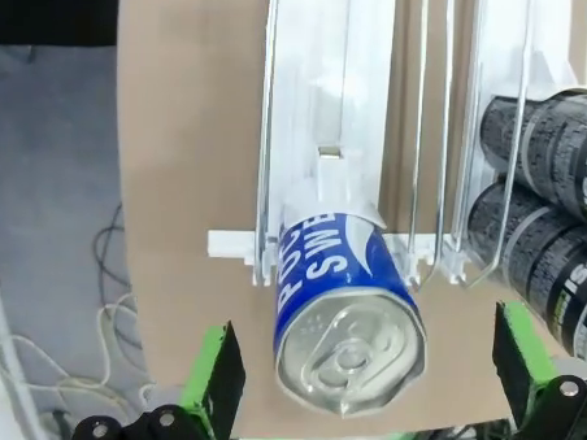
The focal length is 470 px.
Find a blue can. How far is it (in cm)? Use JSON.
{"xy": [349, 338], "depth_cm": 14.4}
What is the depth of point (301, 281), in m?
0.15
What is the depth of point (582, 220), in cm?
18.6
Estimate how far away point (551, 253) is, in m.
0.19
